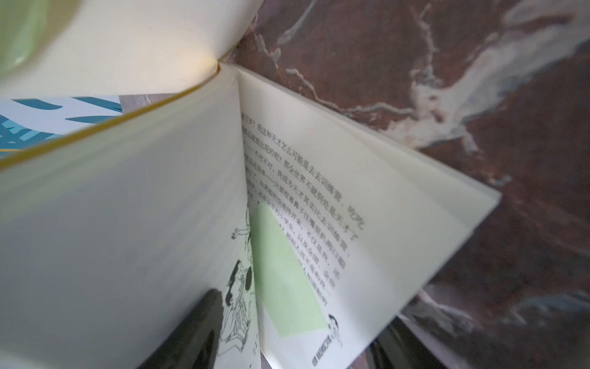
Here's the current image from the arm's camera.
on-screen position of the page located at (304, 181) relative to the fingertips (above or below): above
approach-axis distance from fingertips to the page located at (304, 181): 3 cm
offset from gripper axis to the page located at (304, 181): right by 1 cm / up by 4 cm
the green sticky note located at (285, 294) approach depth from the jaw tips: 3 cm
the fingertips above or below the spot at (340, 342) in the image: above
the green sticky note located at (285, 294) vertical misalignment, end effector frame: down by 4 cm
